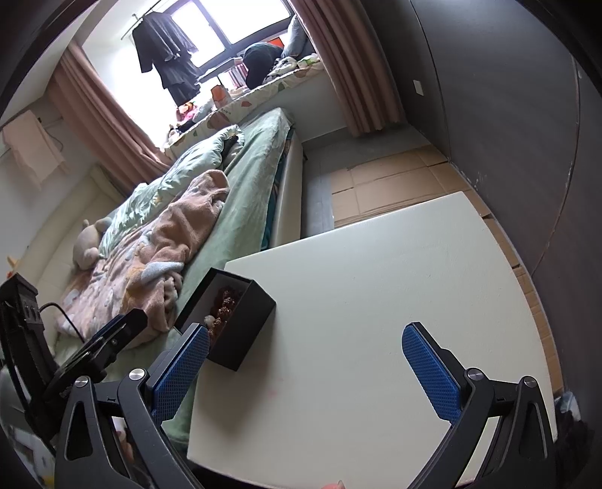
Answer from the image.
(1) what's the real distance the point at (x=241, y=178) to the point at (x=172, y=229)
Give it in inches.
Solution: 11in
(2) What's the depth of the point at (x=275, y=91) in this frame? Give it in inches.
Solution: 51in
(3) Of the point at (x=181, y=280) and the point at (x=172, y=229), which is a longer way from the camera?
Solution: the point at (x=172, y=229)
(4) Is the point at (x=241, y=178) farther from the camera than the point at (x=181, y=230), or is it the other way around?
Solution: the point at (x=241, y=178)
